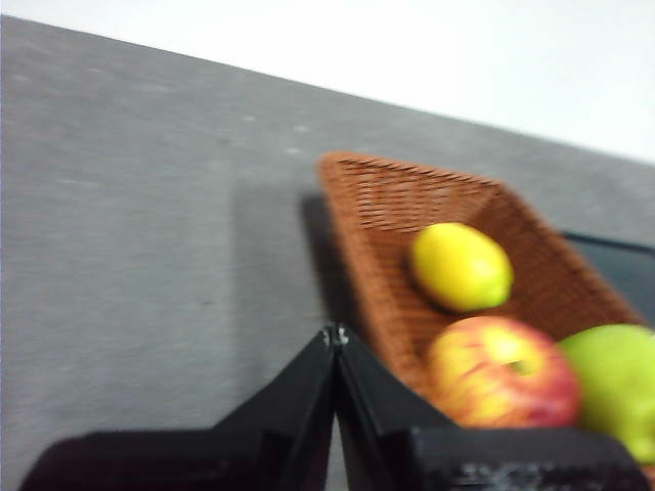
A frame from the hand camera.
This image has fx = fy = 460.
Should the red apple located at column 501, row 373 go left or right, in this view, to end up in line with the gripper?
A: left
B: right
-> A: left
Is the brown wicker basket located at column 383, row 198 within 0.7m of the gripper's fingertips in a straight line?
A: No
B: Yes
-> B: Yes
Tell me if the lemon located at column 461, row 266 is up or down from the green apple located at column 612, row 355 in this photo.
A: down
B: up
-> B: up
